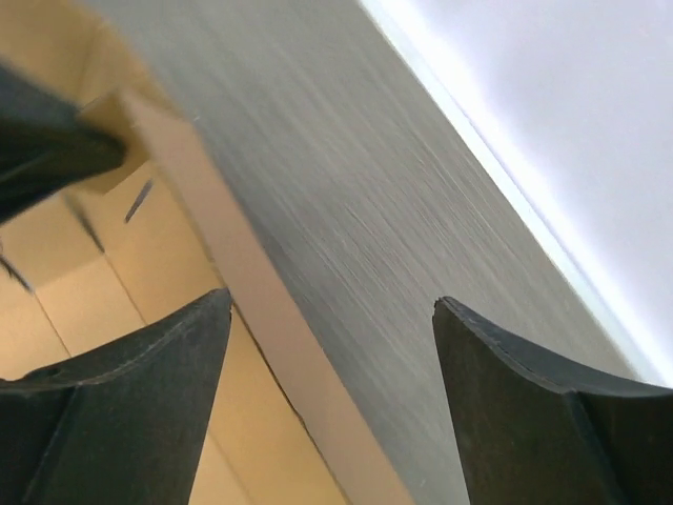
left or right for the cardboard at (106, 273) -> Left
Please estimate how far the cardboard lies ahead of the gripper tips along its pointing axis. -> 0.117 m
